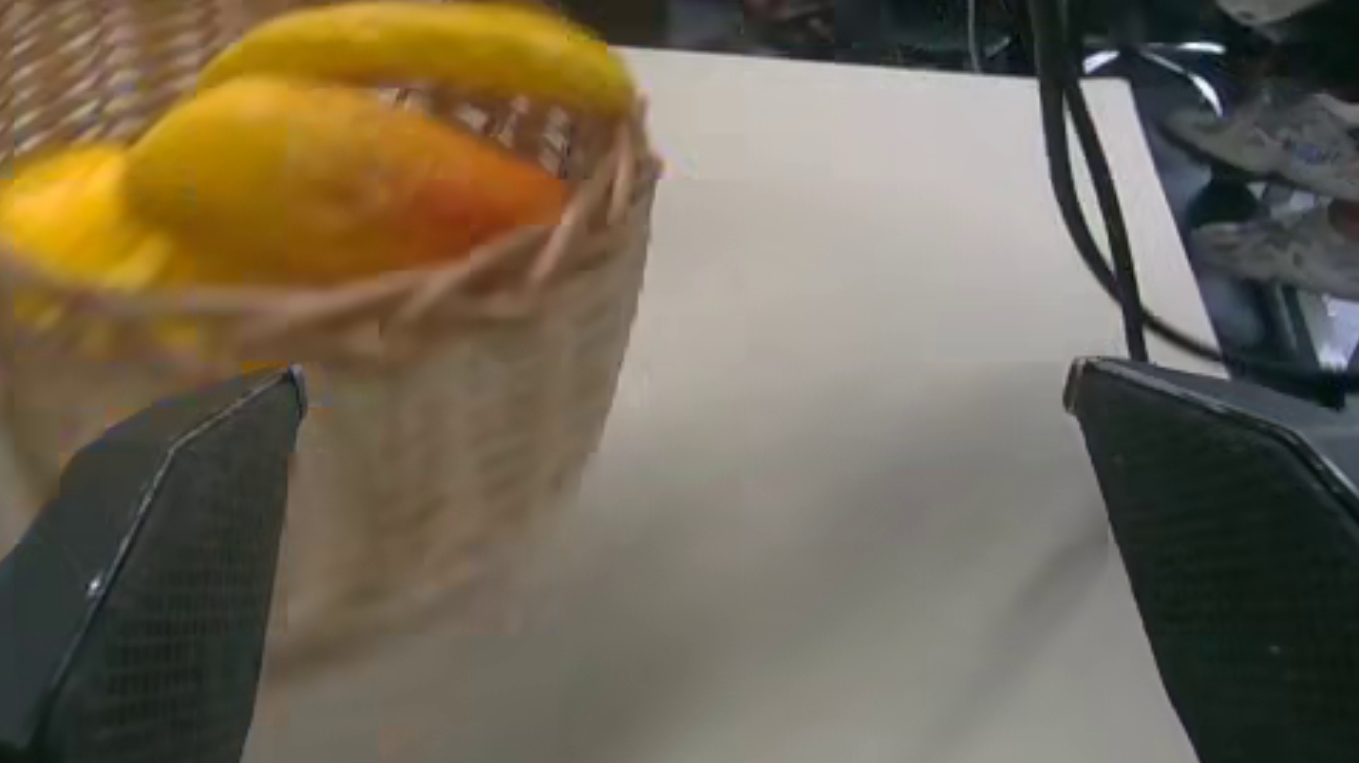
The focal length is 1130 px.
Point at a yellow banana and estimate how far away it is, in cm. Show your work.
Position in the image: (451, 44)
Opposite edges: (243, 37), (621, 63)
Size in pixels = √((621 - 243)² + (63 - 37)²) = 379 px
Physical size ≈ 9.7 cm
Depth = focal length · physical size / size in pixels = 1130 · 9.7 / 379 = 28.9 cm
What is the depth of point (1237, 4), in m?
0.304
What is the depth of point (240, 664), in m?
0.083
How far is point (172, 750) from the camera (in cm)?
7.0
